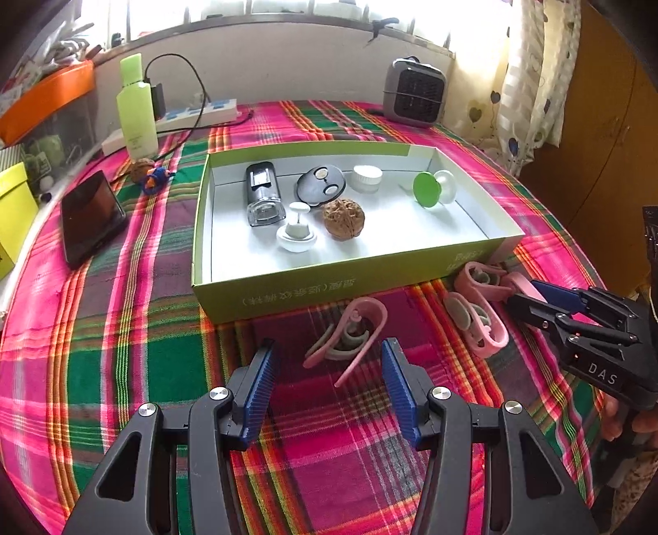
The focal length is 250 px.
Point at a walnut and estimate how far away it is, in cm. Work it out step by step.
Pixel: (344, 216)
Opposite edges: (323, 219), (364, 219)
Apparent size = 364 - 323 = 41 px
Actual size: about 2.7 cm
Depth = focal length * actual size / apparent size = 250 * 2.7 / 41 = 16.5 cm
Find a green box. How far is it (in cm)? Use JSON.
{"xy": [252, 275], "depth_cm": 10.7}
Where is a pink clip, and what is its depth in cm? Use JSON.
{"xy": [369, 309], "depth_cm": 13.2}
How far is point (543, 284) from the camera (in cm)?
15.5
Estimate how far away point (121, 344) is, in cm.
11.1
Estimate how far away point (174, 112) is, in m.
0.31
